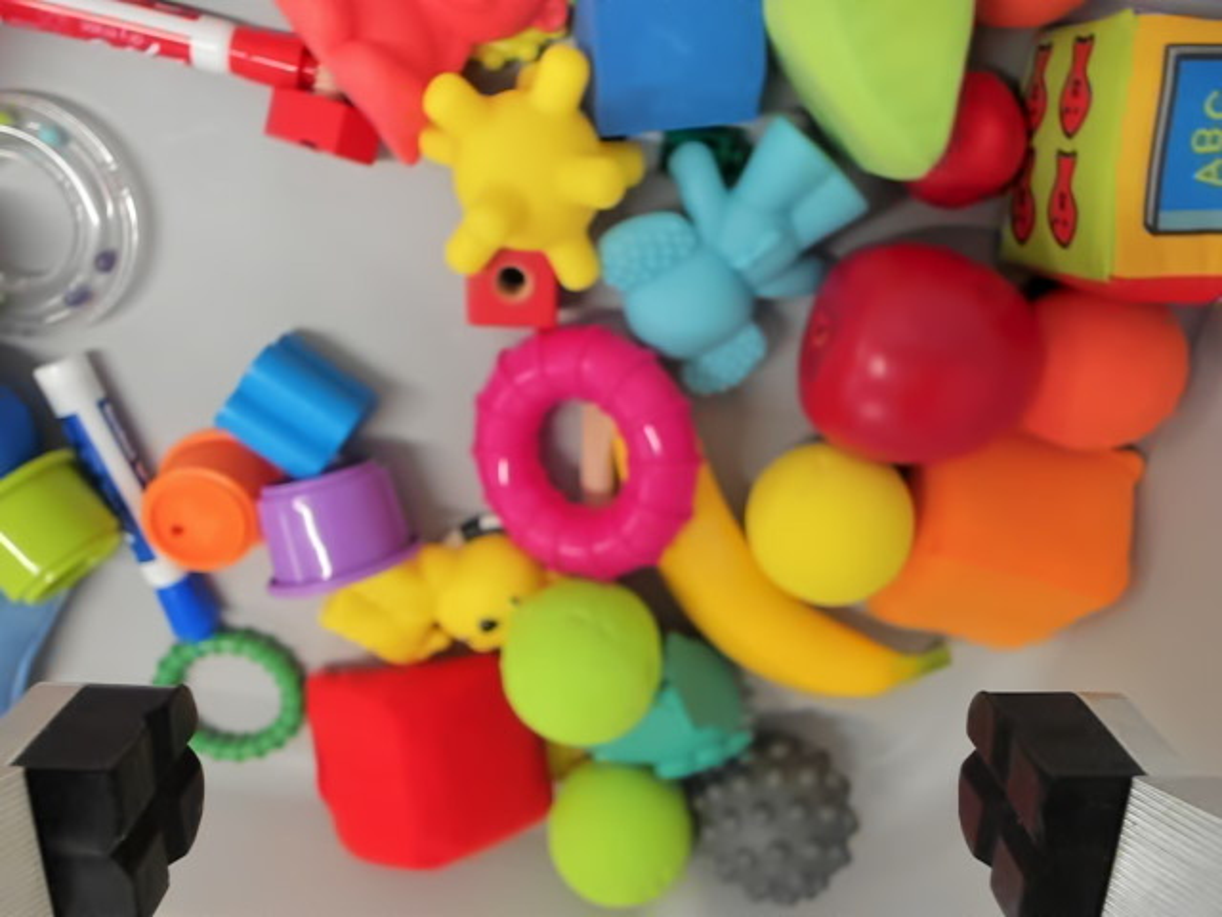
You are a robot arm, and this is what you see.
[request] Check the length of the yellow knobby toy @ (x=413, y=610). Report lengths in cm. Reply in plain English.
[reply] It comes to about 9 centimetres.
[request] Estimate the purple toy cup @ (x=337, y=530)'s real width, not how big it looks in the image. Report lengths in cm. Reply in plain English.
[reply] 5 centimetres or so.
